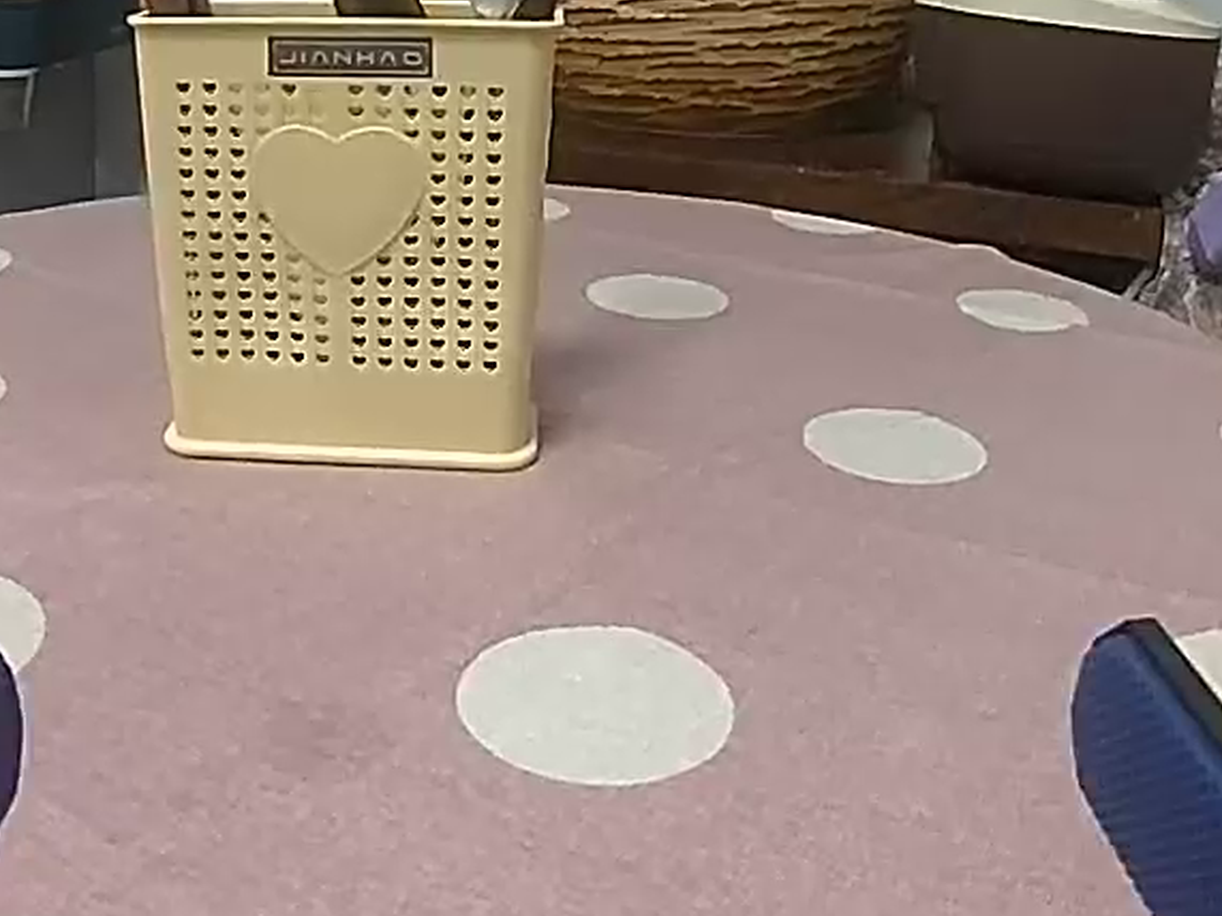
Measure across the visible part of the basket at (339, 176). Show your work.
Real span: about 13.0 cm
Edge pixels: (152, 221), (539, 239)
Span in the image = sqrt((539 - 152)^2 + (239 - 221)^2) = 387 px
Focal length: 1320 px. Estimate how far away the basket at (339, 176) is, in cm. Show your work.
Distance = focal length * real span / span in the image = 1320 * 13.0 / 387 = 44.3 cm
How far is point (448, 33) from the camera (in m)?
0.409
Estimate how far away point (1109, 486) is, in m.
0.443
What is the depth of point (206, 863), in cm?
25.5
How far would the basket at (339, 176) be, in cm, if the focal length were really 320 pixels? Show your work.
Distance = focal length * real span / span in the image = 320 * 13.0 / 387 = 10.7 cm
